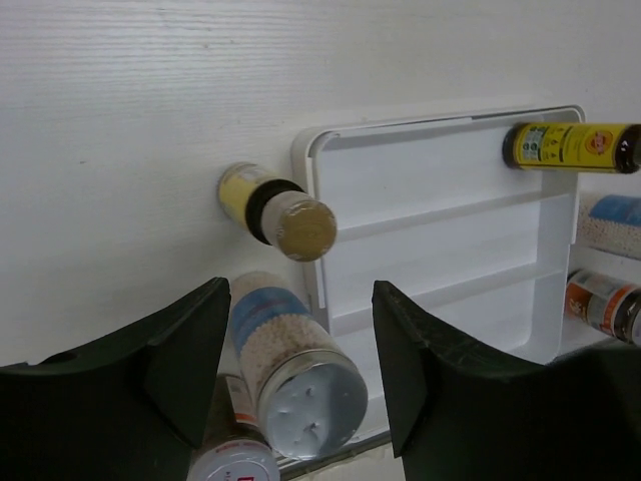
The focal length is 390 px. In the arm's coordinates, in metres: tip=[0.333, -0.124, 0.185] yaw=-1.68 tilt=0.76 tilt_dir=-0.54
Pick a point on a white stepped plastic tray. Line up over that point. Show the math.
White stepped plastic tray: pixel (471, 234)
Spot straight below the gripper: (226, 221)
Offset right in the image ≈ 0.236 m
Offset up in the image ≈ -0.025 m
Image right, in the arm's axes = (cos(yaw), sin(yaw)) = (cos(-1.68), sin(-1.68)) = (-0.109, -0.994)
Image up, in the arm's axes = (-sin(yaw), cos(yaw)) = (0.994, -0.109)
Move = offset right × image right + offset up × image up = 0.236 × (-0.109, -0.994) + (-0.025) × (0.994, -0.109) = (-0.051, -0.232) m
Goal = tip + move = (0.333, -0.124) + (-0.051, -0.232) = (0.282, -0.356) m
Length of the move = √((-0.051)² + (-0.232)²) = 0.238 m
Lined up before the move (within 0.02 m)? 0.238 ≥ 0.02, so no
